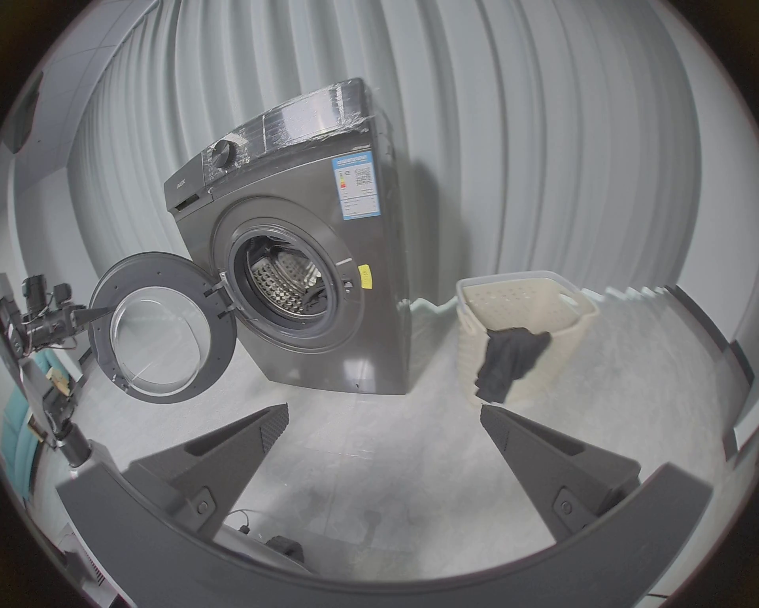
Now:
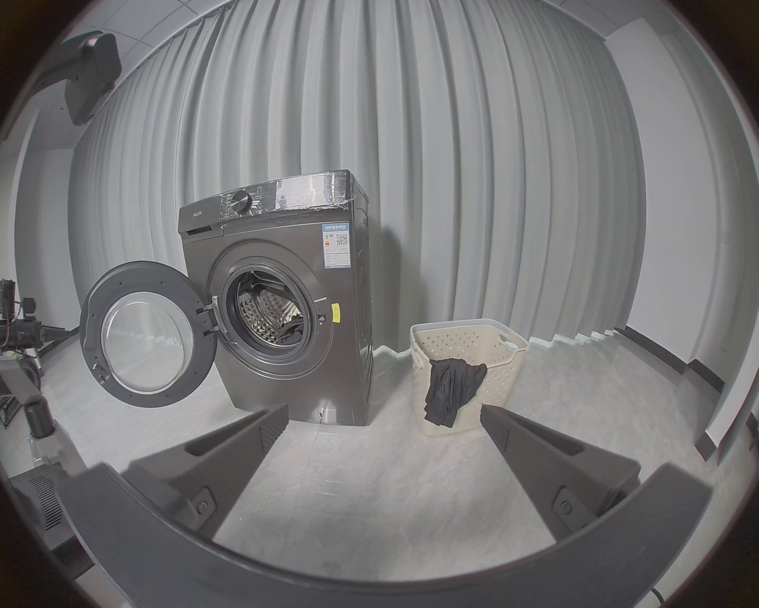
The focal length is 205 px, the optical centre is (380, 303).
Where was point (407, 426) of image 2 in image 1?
[451, 393]
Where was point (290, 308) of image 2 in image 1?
[313, 269]
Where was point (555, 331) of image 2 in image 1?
[608, 282]
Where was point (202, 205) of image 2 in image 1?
[184, 172]
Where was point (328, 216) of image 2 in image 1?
[340, 145]
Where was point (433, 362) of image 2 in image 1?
[491, 333]
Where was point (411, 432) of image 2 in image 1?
[455, 401]
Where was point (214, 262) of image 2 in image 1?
[212, 234]
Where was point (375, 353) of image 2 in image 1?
[412, 307]
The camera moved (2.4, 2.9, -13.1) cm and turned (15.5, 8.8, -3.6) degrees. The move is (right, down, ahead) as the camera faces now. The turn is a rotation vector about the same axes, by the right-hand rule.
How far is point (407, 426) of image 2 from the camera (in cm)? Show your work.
In image 1: (451, 393)
Lens distortion: too large to triangulate
Depth ≈ 71.7 cm
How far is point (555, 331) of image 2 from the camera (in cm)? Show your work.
In image 1: (608, 282)
Lens distortion: too large to triangulate
Depth ≈ 118.8 cm
